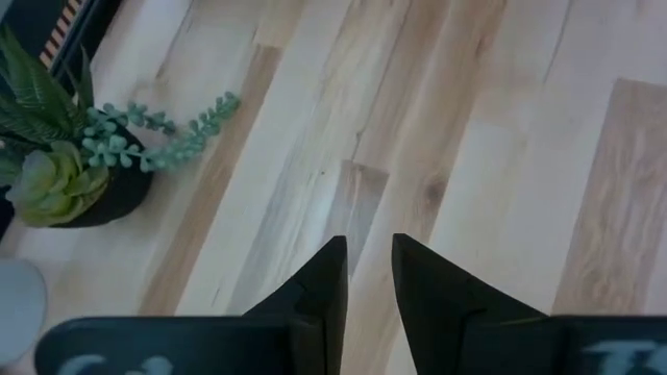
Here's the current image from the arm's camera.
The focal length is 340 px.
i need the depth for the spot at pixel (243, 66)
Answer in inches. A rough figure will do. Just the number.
13
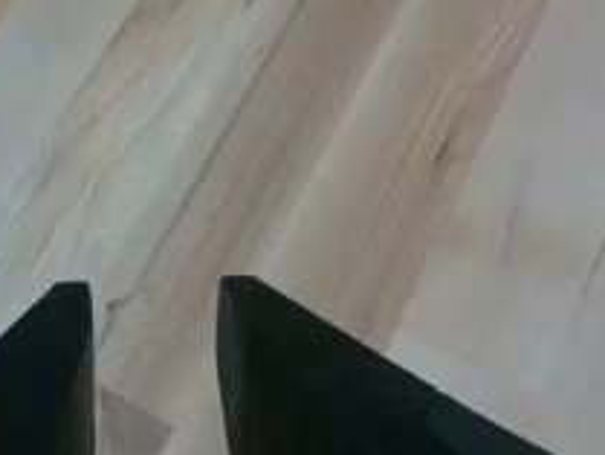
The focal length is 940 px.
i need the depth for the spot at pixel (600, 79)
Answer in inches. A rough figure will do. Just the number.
14
